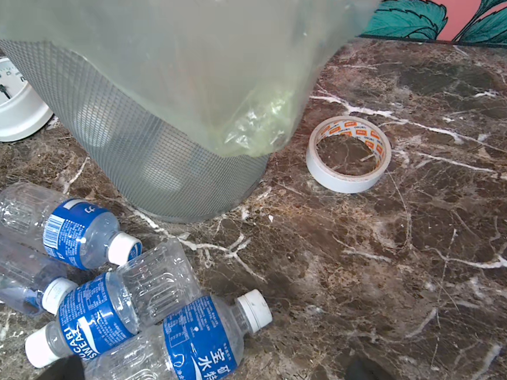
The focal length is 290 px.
**Question:** what's the forward distance to the tape roll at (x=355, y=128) from the fingertips along the tool axis
Use cm. A rough figure will do. Leave out the unit.
**Answer:** 31

**Question:** What lateral correction lines the TCP up with the blue-labelled bottle at (x=57, y=224), in cm? A rough figure will do. Leave out the unit. Positive means right.
**Answer:** -15

**Question:** Operator question: how far should I jog the arm left/right and up/down to center on the tape roll, in cm? A rough figure will do. Leave out the unit. Use signs: + is right and up.
**Answer:** 19, 0

**Question:** With 30 centimetres more along my pointing direction, would I still be short of the blue-labelled bottle at (x=57, y=224)?
**Answer:** No

